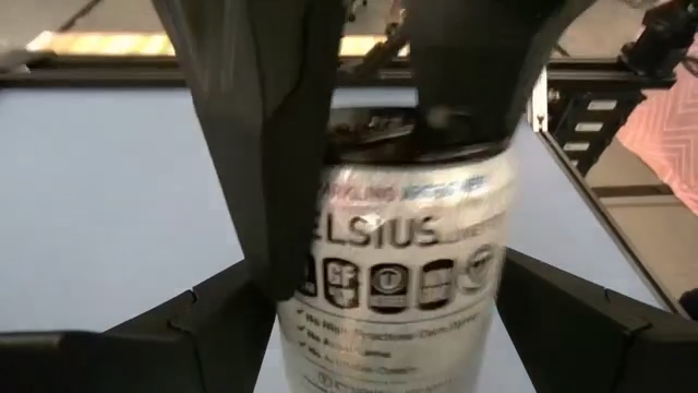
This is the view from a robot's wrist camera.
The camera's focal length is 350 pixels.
What lateral offset separates the white canned beverage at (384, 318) from the gripper's fingertips? (Unit: centimeters)
Answer: Left 0.3 centimeters.
